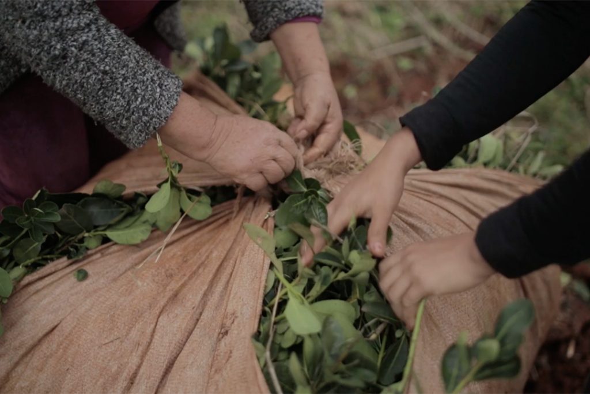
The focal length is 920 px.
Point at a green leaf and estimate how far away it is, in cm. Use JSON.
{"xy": [513, 325], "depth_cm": 101.9}
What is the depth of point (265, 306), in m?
1.264
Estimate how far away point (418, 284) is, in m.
1.143
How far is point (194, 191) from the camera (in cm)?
145.1
